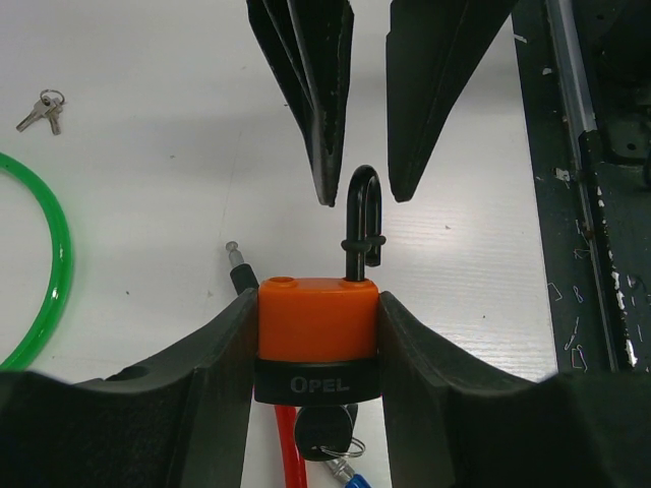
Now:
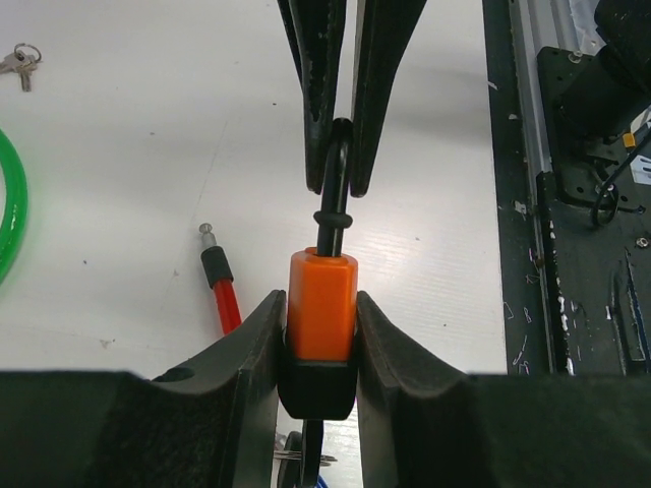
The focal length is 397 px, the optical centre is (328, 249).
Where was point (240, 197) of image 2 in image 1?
[262, 209]
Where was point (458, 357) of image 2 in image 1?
[501, 350]
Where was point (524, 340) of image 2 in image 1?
[576, 322]
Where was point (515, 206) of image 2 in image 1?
[556, 174]
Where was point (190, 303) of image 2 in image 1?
hidden
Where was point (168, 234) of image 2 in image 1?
[198, 256]
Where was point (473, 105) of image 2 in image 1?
[499, 67]
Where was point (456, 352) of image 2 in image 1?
[498, 344]
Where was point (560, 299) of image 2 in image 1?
[615, 274]
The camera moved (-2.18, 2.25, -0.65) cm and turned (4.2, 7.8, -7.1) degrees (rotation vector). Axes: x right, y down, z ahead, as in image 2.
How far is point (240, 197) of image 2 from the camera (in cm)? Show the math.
In image 1: (262, 209)
Lens distortion: small
Corrected for the turn = (262, 209) rotated by (-4.2, -7.8, 7.1) degrees = (209, 226)
Shift in x = 209 − 240 = -31 px
Pixels from centre = 209 − 328 = -119 px
Depth = (focal length × move right − pixels from centre × move ahead) ÷ shift = (397 × (-2.18) − (-119) × (-0.65)) ÷ (-31) = (-865.46 − 77.35) ÷ (-31) = -942.81 ÷ (-31) = 30.4 cm
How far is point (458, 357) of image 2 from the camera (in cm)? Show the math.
In image 1: (501, 350)
Lens distortion: small
Corrected for the turn = (501, 350) rotated by (-4.2, -7.8, 7.1) degrees = (428, 393)
Shift in y = 393 − 357 = 36 px
Pixels from centre = 393 − 249 = 144 px
Depth = (focal length × move down − pixels from centre × move ahead) ÷ shift = (397 × 2.25 − 144 × (-0.65)) ÷ 36 = (893.25 − (-93.6)) ÷ 36 = 986.85 ÷ 36 = 27.4 cm
